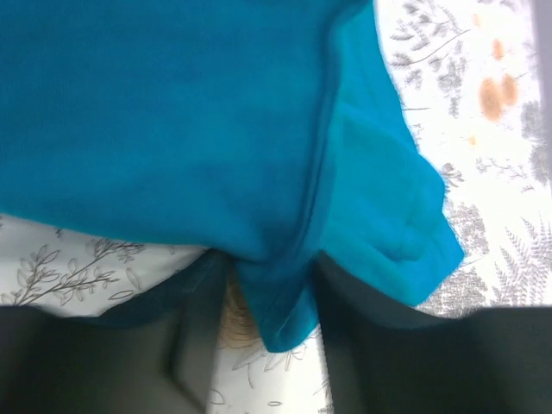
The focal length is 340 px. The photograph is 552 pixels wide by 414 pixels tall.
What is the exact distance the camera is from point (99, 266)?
12.7cm

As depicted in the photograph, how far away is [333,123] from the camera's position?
0.539 feet

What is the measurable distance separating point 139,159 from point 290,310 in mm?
87

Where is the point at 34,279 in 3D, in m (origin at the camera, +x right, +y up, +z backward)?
(-0.082, -0.024, -0.116)

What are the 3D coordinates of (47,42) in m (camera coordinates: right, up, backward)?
(-0.076, 0.058, -0.115)

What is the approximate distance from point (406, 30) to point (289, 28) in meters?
0.119

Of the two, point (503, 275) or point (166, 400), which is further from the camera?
point (503, 275)

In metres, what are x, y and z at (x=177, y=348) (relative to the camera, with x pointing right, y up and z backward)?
(-0.019, -0.028, -0.068)

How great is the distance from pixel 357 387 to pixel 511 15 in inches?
15.84

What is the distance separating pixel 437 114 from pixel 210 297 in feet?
0.744

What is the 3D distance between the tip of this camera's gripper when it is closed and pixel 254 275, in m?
0.012

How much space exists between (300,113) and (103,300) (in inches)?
4.57

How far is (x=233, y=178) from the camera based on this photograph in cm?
14.2

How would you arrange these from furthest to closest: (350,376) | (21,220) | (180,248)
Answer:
1. (180,248)
2. (21,220)
3. (350,376)

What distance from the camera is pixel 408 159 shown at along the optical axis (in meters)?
0.186

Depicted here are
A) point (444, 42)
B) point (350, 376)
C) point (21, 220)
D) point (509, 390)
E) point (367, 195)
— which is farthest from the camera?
point (444, 42)

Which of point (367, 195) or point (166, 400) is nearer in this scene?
point (166, 400)

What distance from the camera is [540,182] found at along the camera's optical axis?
337 millimetres

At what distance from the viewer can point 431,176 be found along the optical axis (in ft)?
0.643

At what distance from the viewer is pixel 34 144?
0.362 feet

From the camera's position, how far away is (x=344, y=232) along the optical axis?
17.0 centimetres

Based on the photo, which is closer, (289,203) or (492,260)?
(289,203)

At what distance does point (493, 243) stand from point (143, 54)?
0.297 meters

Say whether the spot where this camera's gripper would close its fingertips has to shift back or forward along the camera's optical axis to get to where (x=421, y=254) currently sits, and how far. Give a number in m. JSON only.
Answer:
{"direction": "forward", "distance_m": 0.054}

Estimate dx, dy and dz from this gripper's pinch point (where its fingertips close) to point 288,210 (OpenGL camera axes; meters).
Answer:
(0.010, 0.018, -0.001)

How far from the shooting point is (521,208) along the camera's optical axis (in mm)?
312

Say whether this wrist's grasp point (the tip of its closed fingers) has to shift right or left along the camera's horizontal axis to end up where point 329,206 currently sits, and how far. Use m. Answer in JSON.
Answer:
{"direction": "right", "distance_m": 0.030}
